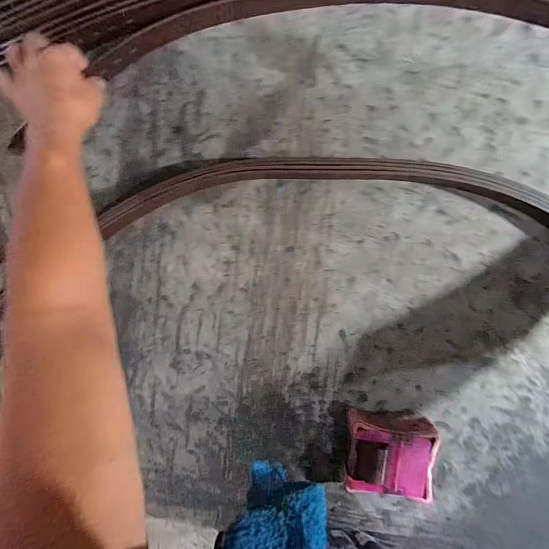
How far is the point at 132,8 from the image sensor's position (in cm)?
38.4

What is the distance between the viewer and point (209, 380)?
17.31 inches

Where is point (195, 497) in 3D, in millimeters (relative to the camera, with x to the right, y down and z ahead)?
(-120, 341, 449)

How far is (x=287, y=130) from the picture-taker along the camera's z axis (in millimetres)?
395

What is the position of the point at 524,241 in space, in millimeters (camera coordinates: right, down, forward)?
(325, -43, 382)

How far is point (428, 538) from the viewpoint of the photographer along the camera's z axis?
1.394ft

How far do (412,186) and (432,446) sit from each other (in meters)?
0.344

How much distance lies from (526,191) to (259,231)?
0.331 metres

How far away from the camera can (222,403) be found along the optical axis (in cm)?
44.0

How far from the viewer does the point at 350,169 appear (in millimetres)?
396

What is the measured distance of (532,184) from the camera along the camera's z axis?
0.372 metres

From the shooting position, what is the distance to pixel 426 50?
37.1 centimetres

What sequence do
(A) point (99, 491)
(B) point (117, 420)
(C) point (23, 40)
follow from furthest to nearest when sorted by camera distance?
(C) point (23, 40) → (B) point (117, 420) → (A) point (99, 491)

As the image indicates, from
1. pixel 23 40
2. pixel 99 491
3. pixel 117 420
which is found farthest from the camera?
pixel 23 40

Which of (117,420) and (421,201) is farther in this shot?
(421,201)

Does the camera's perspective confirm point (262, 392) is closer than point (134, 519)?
No

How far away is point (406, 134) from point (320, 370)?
34.1cm

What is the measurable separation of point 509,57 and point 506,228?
0.691 ft

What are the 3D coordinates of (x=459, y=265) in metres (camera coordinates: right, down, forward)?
(0.250, -0.012, 0.397)

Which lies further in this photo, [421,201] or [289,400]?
[289,400]

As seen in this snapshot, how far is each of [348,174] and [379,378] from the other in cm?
29.0

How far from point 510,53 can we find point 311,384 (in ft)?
1.637

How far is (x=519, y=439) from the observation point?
0.407 meters
